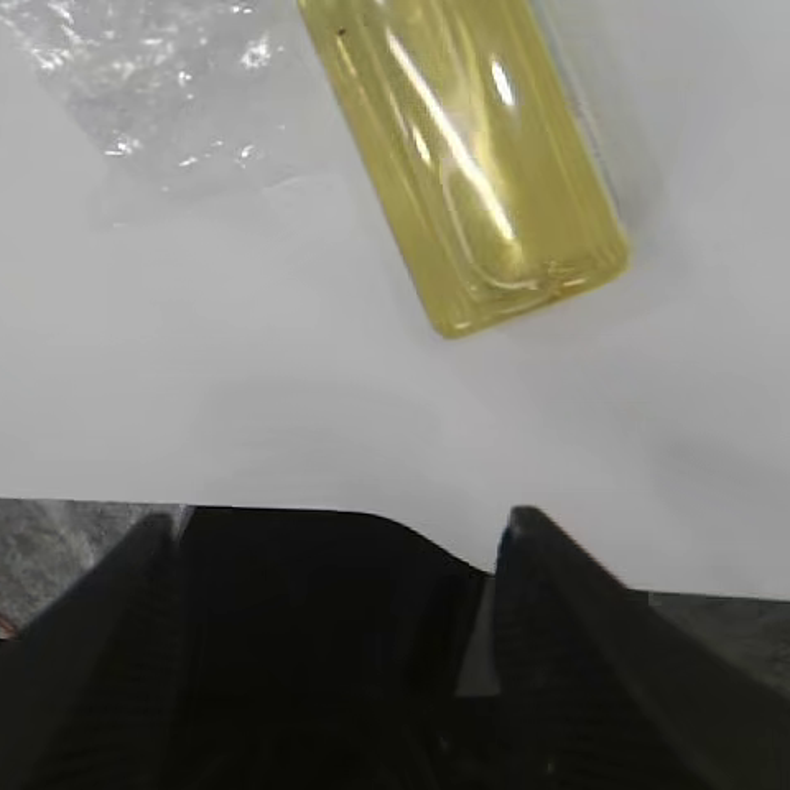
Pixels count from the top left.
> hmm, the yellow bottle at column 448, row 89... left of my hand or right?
right
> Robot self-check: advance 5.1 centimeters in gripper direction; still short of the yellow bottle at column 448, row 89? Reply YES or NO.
YES
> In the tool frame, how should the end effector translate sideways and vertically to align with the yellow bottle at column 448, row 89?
3.4 centimeters to the right, 5.0 centimeters up
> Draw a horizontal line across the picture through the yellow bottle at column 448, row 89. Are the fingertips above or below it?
below
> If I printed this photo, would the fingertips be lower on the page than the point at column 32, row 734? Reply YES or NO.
NO
